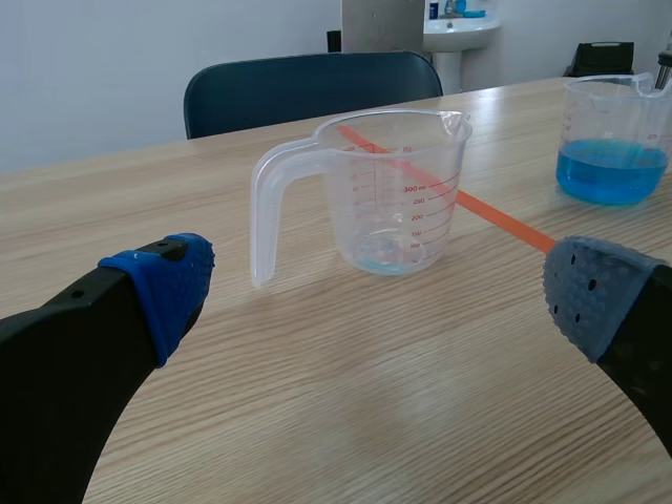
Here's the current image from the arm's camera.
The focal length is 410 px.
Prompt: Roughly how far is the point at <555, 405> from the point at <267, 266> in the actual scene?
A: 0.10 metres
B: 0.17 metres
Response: B

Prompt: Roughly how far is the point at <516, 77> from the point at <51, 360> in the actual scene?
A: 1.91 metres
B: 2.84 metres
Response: B

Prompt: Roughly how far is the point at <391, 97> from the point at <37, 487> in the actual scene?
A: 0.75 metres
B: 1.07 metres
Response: A

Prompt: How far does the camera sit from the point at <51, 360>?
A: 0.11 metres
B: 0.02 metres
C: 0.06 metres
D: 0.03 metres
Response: C

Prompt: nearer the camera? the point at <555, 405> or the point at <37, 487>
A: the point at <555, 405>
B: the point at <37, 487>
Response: B

